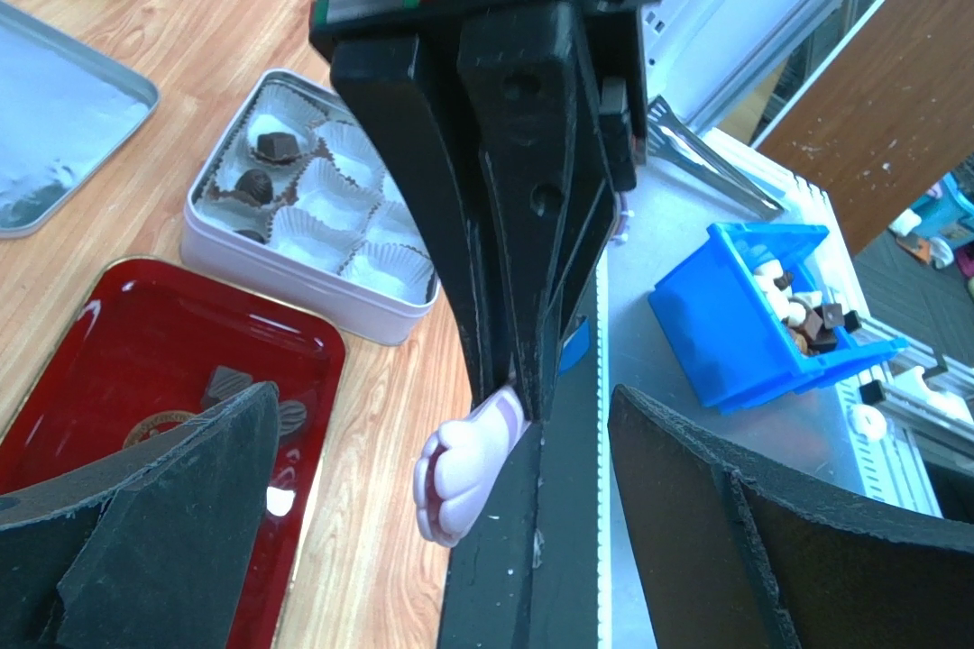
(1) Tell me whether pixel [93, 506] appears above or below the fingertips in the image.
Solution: below
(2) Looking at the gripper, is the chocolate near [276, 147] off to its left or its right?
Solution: left
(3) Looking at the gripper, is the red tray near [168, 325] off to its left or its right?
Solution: left
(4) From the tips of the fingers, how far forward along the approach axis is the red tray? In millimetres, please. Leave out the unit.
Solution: 167
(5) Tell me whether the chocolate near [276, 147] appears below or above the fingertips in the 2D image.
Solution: above
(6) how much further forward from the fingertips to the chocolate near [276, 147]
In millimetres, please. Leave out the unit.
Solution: 336
